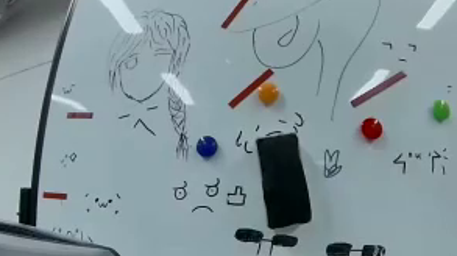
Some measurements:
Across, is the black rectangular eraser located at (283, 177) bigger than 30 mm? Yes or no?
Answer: Yes
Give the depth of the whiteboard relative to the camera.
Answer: ~370 mm
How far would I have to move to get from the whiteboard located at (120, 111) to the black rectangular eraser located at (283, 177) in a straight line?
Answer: ~274 mm
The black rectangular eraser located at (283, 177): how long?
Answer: ~109 mm
